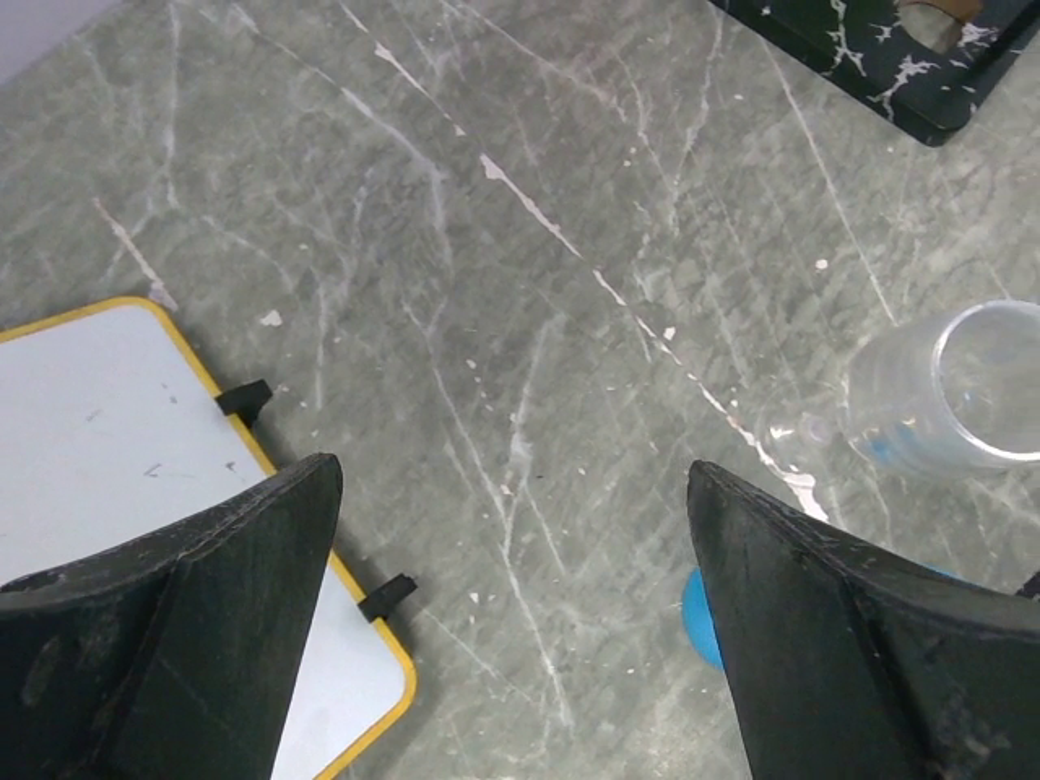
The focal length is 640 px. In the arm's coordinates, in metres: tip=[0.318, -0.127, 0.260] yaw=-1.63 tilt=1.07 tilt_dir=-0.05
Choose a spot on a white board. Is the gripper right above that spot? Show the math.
White board: at (117, 439)
Where the gripper would land: (534, 503)
Gap right in the image ~ -0.229 m
Gap up in the image ~ 0.031 m
Image right, in the arm's axes = (cos(yaw), sin(yaw)) = (cos(-1.63), sin(-1.63)) = (-0.059, -0.998)
Image up, in the arm's axes = (-sin(yaw), cos(yaw)) = (0.998, -0.059)
Move = gap right * image right + gap up * image up = -0.229 * (-0.059, -0.998) + 0.031 * (0.998, -0.059) = (0.044, 0.227) m
Target = tip + move = (0.318, -0.127) + (0.044, 0.227) = (0.362, 0.100) m
Distance to move = sqrt(0.044**2 + 0.227**2) = 0.231 m
Lined up (within 0.02 m)? 0.231 >= 0.02, so no
